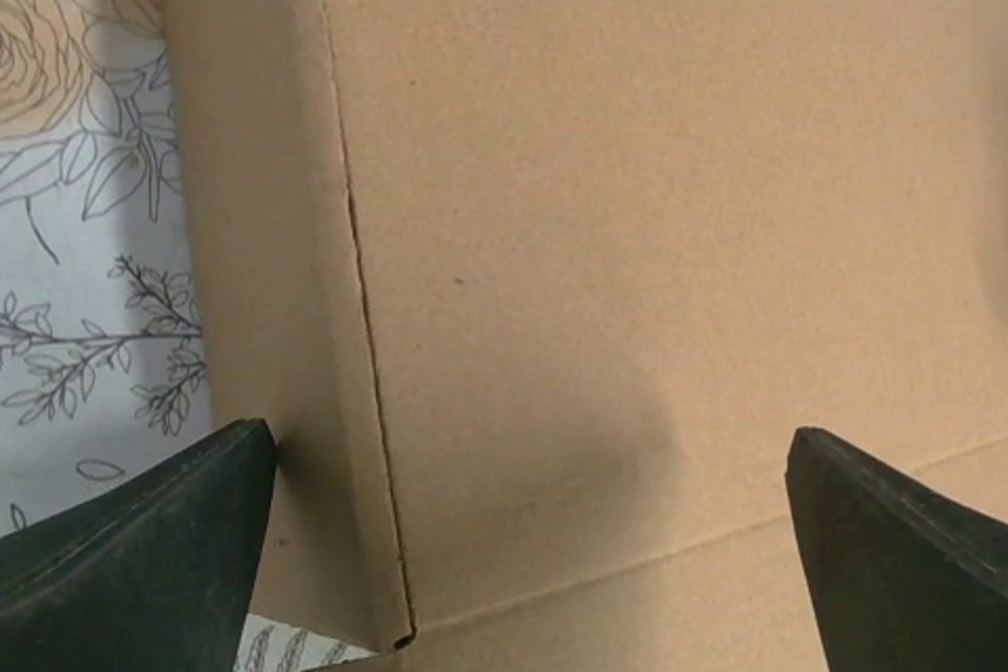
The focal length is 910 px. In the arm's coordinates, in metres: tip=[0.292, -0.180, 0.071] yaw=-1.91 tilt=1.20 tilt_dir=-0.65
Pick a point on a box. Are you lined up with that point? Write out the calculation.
Box: at (614, 135)
Where the gripper would land if lowered straight down: (535, 442)
Error right in the image ≈ 0.017 m
Error up in the image ≈ 0.058 m
Image right, in the arm's axes = (cos(yaw), sin(yaw)) = (cos(-1.91), sin(-1.91)) = (-0.333, -0.943)
Image up, in the arm's axes = (-sin(yaw), cos(yaw)) = (0.943, -0.333)
Move = error right × image right + error up × image up = 0.017 × (-0.333, -0.943) + 0.058 × (0.943, -0.333) = (0.049, -0.035) m
Goal = tip + move = (0.292, -0.180) + (0.049, -0.035) = (0.341, -0.215) m
Length of the move = √(0.049² + (-0.035)²) = 0.060 m
Lined up (within 0.02 m)? 0.060 ≥ 0.02, so no
